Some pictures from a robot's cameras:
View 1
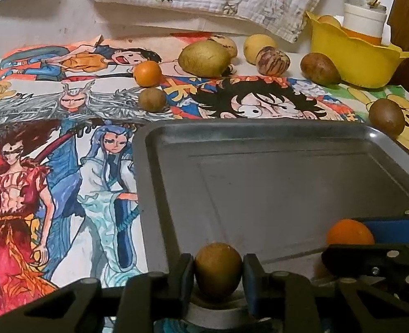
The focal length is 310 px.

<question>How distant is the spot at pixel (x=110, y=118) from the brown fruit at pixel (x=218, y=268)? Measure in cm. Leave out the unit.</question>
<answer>22.1</answer>
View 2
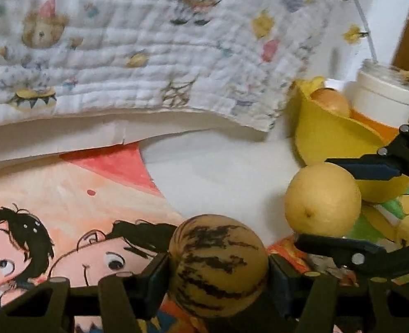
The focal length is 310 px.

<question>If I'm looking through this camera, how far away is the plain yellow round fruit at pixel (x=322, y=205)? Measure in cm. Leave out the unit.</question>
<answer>17.8</answer>
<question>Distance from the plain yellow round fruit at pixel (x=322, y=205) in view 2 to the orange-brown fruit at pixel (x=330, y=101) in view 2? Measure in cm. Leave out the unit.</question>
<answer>19.9</answer>
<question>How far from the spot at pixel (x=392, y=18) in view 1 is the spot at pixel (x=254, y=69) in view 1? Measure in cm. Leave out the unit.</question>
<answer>37.5</answer>
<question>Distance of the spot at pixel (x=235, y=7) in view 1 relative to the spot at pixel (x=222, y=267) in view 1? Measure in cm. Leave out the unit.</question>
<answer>48.8</answer>
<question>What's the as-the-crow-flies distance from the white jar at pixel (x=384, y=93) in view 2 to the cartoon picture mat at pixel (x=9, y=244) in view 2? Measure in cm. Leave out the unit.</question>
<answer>38.4</answer>
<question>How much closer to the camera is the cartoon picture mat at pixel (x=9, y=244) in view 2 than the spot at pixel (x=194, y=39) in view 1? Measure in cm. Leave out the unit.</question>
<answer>34.7</answer>
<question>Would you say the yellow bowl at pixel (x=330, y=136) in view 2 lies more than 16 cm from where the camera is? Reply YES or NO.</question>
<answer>YES.</answer>
